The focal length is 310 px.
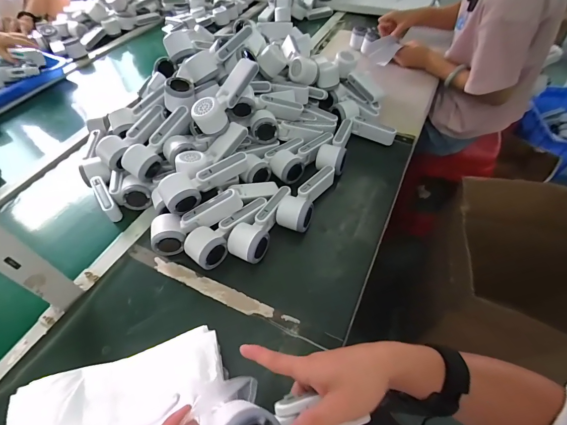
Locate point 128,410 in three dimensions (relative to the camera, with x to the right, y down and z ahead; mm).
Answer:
(-177, 226, 353)

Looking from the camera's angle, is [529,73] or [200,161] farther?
[529,73]

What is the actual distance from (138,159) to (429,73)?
2.720 feet

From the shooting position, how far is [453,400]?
12.44 inches

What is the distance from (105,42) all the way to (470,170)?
1.38 meters

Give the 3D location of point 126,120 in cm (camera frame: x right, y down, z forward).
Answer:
(-33.9, -19.8, 66.4)

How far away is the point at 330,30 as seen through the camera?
1.10 m

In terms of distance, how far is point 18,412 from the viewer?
0.35 metres

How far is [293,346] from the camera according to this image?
1.498 feet

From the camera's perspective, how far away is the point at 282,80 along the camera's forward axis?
756mm

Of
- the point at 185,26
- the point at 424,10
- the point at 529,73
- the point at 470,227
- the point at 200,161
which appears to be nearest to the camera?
the point at 200,161

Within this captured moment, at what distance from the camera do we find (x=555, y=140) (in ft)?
4.62

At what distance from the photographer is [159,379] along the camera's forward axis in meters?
0.38

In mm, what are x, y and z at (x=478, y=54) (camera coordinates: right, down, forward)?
(455, -371, 730)

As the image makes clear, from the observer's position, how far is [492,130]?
2.965 ft

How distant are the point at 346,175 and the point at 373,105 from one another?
0.708ft

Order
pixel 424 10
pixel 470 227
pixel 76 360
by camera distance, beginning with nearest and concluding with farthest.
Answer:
pixel 76 360, pixel 424 10, pixel 470 227

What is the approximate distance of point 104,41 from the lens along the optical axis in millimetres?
1137

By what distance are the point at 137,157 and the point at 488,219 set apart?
1159 millimetres

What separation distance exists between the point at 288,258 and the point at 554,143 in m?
1.51

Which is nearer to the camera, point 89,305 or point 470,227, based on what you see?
point 89,305

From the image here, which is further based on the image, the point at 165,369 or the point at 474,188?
the point at 474,188

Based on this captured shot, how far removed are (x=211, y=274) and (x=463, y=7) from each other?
940mm
